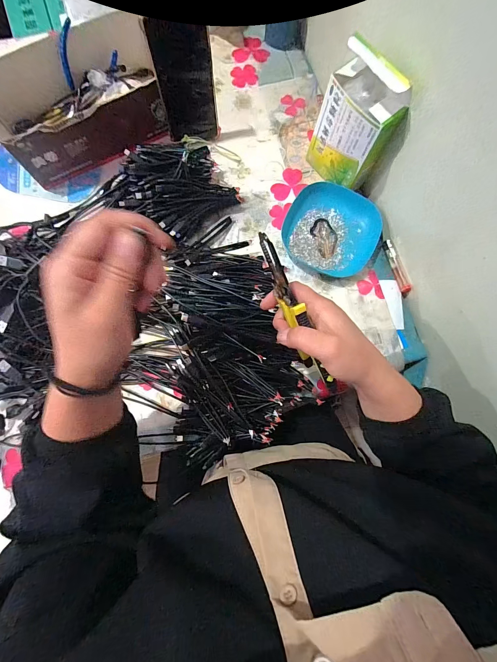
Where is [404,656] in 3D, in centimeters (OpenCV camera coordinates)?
(7.2, 15.1, 13.5)

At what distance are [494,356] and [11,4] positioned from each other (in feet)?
3.514

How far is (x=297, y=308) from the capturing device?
26.7 centimetres

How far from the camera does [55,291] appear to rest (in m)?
0.184

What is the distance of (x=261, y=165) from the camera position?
0.480m

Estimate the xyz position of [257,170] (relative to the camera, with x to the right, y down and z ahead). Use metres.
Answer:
(0.014, -0.262, 0.479)

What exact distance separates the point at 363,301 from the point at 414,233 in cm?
11.7

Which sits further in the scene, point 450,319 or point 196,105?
point 196,105

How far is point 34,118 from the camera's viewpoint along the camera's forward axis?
45.9 centimetres

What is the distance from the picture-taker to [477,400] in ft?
1.244

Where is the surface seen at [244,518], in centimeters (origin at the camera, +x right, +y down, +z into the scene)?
(-0.3, 15.4, 24.1)

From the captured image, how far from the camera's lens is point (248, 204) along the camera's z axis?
1.535 feet

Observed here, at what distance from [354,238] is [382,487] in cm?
35.0

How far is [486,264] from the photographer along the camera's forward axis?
0.324m

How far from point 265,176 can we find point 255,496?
0.456 meters

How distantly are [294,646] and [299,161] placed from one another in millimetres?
565

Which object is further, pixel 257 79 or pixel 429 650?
pixel 257 79

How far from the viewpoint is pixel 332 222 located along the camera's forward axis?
46.6 centimetres

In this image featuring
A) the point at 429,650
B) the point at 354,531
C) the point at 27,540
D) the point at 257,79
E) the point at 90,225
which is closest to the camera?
the point at 429,650

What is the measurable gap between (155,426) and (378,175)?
1.585 ft

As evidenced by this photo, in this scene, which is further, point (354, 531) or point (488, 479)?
point (488, 479)

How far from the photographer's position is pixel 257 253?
452 mm

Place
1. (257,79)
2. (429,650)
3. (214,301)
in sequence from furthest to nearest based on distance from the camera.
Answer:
(257,79), (214,301), (429,650)
